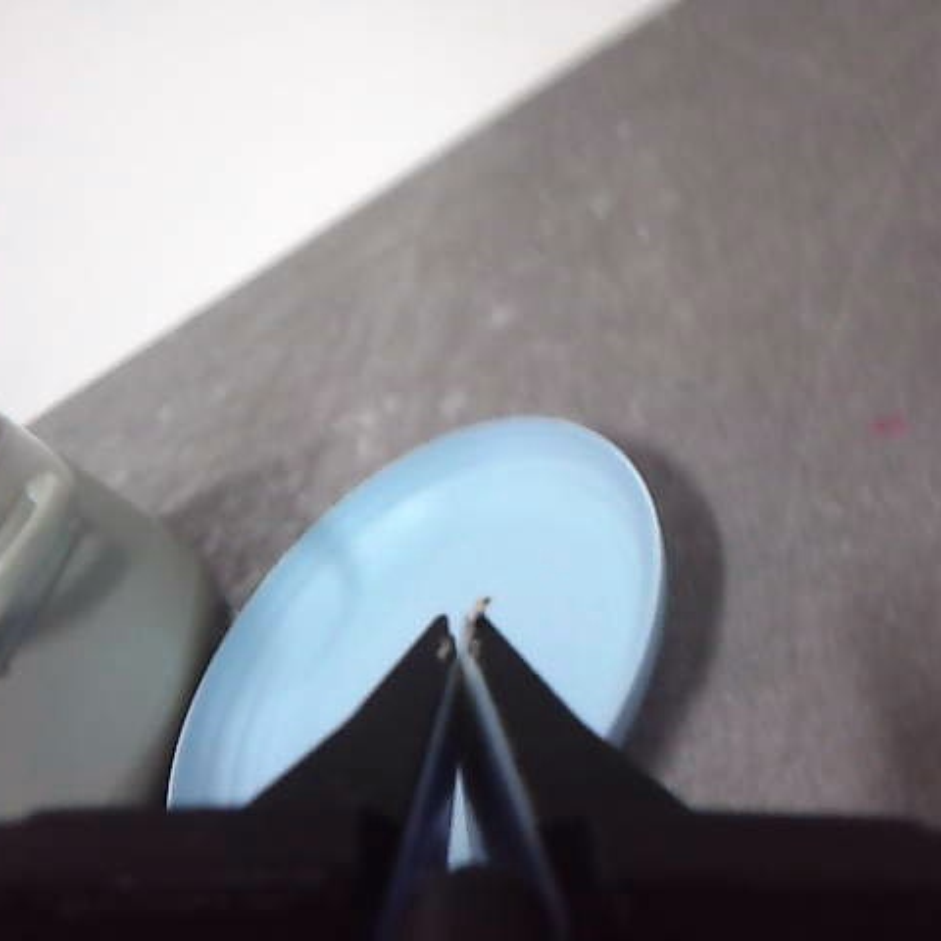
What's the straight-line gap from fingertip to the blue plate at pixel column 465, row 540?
21.6 cm
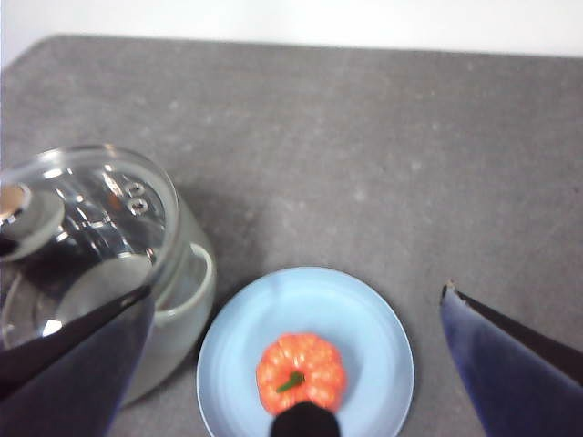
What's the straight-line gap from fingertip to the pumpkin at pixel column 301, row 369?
23.5 cm
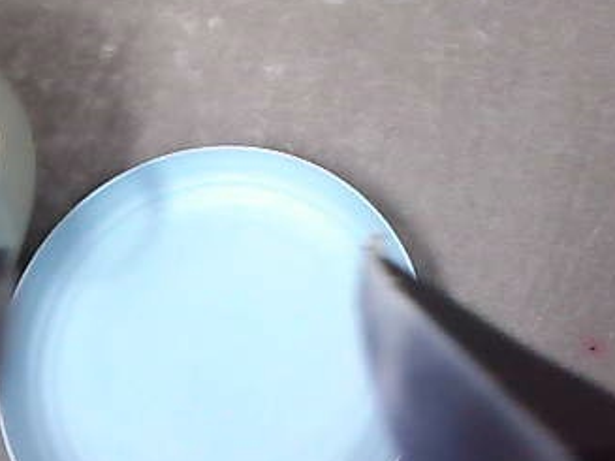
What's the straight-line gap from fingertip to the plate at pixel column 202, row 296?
29.3 cm
